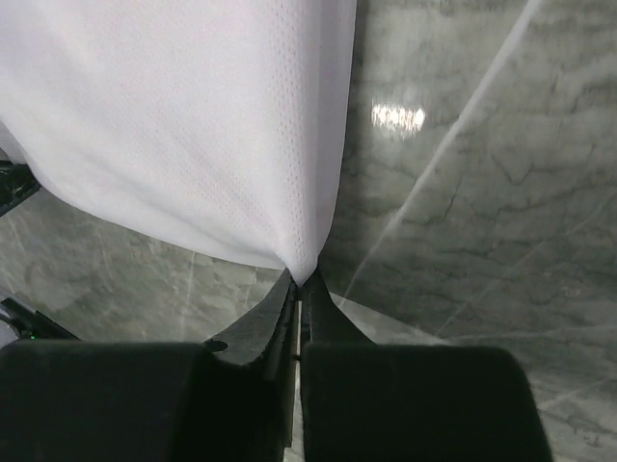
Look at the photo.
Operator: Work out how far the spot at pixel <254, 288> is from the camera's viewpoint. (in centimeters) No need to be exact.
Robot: That's 18 centimeters.
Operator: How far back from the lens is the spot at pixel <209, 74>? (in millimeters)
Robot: The depth is 105 millimeters.
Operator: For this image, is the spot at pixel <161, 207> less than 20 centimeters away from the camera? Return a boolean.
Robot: true
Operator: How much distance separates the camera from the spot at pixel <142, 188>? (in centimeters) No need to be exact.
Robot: The depth is 14 centimeters.
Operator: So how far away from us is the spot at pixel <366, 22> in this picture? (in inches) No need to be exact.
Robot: I'd estimate 4 inches.
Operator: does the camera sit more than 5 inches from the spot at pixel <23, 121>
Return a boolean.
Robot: true
